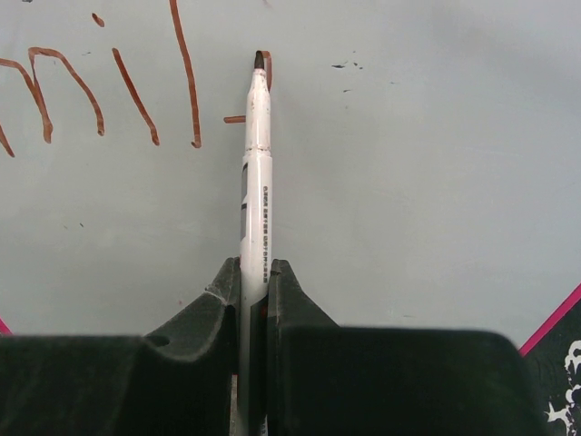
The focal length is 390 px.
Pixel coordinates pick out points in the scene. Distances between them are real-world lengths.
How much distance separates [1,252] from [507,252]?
0.259m

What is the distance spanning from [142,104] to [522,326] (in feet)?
0.798

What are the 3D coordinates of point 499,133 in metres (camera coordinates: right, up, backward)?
(0.079, 0.032, -0.150)

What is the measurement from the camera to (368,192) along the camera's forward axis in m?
0.170

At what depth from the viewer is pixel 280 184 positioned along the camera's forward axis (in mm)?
168

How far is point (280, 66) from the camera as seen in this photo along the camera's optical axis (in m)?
0.133

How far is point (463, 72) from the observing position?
5.30 inches

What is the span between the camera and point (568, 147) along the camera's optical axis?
0.507 feet

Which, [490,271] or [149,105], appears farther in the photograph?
[490,271]

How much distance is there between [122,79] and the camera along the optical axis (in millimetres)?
136

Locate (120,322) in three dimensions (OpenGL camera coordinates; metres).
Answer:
(-0.108, -0.066, -0.244)

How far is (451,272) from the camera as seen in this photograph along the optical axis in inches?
8.08

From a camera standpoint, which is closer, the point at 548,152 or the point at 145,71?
the point at 145,71

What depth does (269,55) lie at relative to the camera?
13.1 cm

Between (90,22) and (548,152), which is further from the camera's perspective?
(548,152)

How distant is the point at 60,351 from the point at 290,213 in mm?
149

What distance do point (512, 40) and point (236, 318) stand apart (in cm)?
12.2

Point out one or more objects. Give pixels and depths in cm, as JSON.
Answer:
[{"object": "white marker", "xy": [256, 183], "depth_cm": 12.5}]
